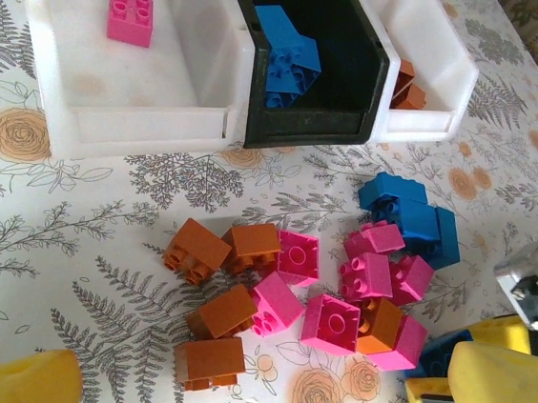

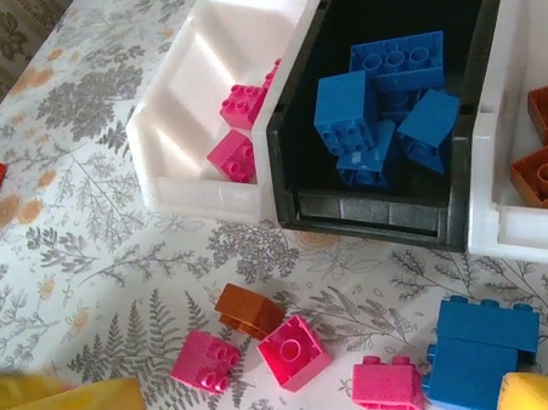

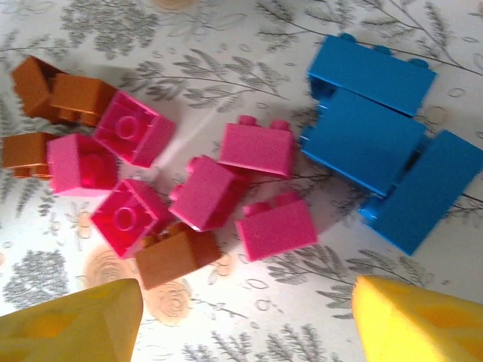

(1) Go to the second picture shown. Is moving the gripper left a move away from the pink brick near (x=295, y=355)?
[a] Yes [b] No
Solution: b
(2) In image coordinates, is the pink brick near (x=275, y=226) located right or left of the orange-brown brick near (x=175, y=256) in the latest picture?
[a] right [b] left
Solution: a
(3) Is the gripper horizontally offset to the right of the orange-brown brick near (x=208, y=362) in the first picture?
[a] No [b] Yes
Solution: b
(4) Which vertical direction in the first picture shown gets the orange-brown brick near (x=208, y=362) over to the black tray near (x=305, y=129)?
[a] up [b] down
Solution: a
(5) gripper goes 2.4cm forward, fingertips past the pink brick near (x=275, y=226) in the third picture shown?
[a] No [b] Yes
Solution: a
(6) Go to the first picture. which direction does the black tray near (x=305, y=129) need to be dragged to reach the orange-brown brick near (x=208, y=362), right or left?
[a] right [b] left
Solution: b
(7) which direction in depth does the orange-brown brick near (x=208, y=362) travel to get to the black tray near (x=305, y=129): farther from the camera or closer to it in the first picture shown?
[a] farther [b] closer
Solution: a
